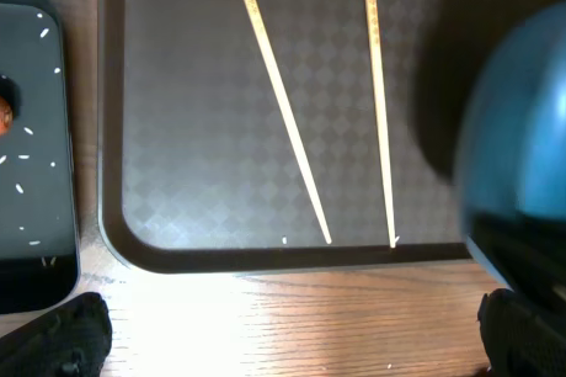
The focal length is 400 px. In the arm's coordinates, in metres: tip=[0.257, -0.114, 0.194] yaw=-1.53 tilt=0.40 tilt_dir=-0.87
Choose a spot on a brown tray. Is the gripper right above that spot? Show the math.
Brown tray: pixel (203, 200)
Spot straight below the gripper: (200, 160)
Gap right in the image ≈ 0.001 m
Gap up in the image ≈ -0.029 m
Image right, in the arm's axes = (cos(yaw), sin(yaw)) = (cos(-1.53), sin(-1.53)) = (0.041, -0.999)
Image up, in the arm's axes = (-sin(yaw), cos(yaw)) = (0.999, 0.041)
Move = gap right × image right + gap up × image up = 0.001 × (0.041, -0.999) + (-0.029) × (0.999, 0.041) = (-0.029, -0.002) m
New position = tip + move = (0.257, -0.114) + (-0.029, -0.002) = (0.228, -0.116) m
Distance to move = √((-0.029)² + (-0.002)²) = 0.029 m
Lined up (within 0.02 m)? 0.029 ≥ 0.02, so no
